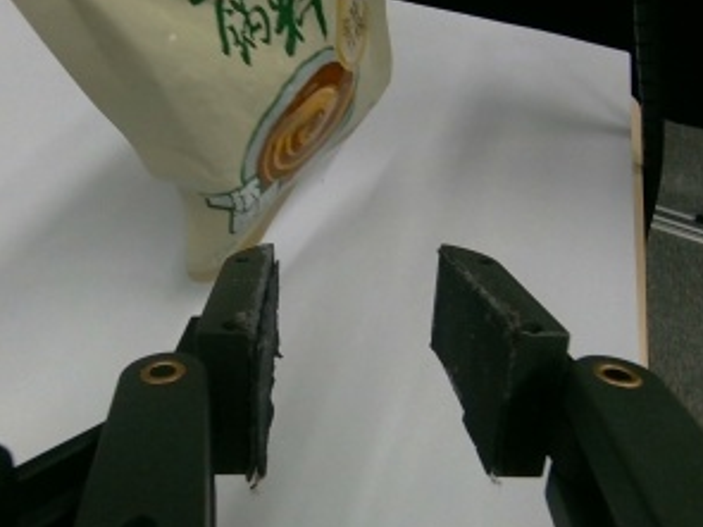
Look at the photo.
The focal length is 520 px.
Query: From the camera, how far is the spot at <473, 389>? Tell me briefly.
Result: Roughly 9.1 centimetres from the viewpoint.
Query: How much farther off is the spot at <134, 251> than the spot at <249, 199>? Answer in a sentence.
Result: The spot at <134, 251> is 5.4 centimetres farther back.
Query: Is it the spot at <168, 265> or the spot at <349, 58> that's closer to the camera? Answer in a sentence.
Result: It's the spot at <349, 58>.
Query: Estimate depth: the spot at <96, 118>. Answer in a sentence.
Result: That's 28.8 centimetres.
